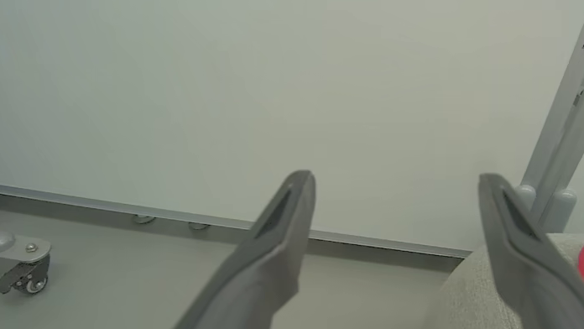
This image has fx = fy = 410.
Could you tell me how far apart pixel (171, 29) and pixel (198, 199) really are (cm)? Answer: 28.9
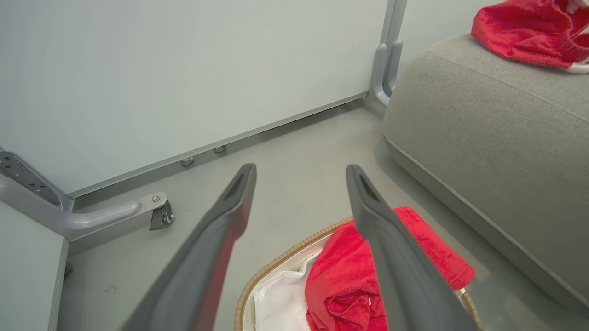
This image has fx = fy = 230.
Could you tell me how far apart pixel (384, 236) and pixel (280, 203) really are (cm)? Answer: 52.4
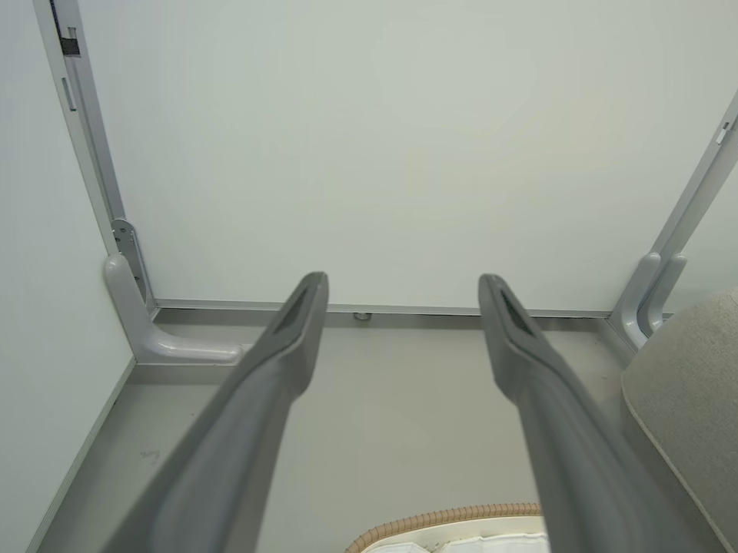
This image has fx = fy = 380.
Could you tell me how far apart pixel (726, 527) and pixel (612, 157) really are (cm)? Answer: 53.4
